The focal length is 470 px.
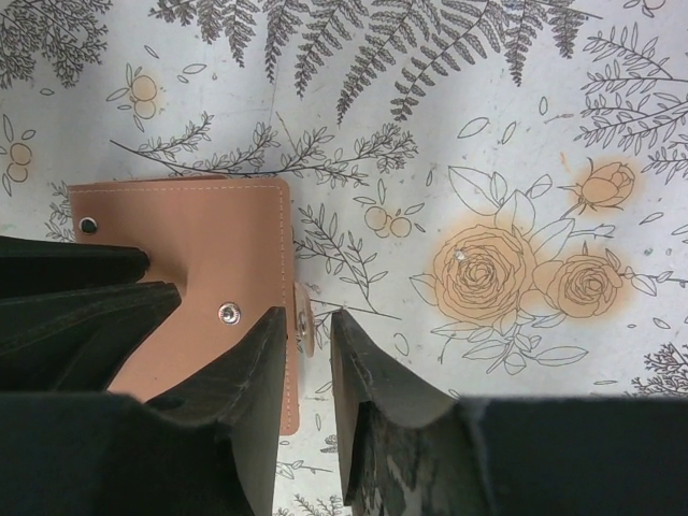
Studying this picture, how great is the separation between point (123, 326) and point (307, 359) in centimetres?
8.1

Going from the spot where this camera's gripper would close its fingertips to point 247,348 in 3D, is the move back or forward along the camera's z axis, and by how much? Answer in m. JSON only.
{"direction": "back", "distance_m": 0.044}

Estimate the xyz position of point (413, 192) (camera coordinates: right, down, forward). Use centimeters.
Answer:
(2.7, -2.5, 18.5)

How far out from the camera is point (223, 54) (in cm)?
17.5

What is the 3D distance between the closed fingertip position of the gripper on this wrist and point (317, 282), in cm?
4.6

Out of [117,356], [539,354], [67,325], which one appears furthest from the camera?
[539,354]

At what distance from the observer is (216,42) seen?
0.17 m

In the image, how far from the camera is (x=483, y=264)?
0.19m

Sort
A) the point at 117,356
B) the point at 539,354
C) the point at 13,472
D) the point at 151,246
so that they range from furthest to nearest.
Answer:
the point at 539,354
the point at 151,246
the point at 117,356
the point at 13,472

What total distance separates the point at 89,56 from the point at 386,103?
0.12m

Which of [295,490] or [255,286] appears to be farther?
[295,490]

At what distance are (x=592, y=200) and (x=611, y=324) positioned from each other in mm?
52

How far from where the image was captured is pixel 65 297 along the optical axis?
0.13m

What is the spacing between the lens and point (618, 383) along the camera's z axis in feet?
0.66

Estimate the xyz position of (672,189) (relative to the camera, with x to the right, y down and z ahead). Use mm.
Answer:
(124, -26, 184)

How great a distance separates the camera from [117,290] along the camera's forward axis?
0.14 m

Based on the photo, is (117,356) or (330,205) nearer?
(117,356)

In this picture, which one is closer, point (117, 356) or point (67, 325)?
point (67, 325)

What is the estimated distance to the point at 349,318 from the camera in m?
0.13

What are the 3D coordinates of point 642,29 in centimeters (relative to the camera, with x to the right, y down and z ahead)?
(10.5, -8.1, 17.3)

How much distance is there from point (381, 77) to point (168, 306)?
116mm

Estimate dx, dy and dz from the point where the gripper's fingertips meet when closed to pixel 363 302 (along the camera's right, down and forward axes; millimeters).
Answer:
(20, -1, 46)

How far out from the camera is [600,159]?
182 millimetres

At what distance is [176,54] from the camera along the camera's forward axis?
175 millimetres

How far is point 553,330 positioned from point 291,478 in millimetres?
133

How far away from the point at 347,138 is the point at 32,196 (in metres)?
0.14

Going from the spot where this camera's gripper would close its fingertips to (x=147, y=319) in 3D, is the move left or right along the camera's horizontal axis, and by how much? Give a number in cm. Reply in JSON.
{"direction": "left", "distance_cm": 5.7}
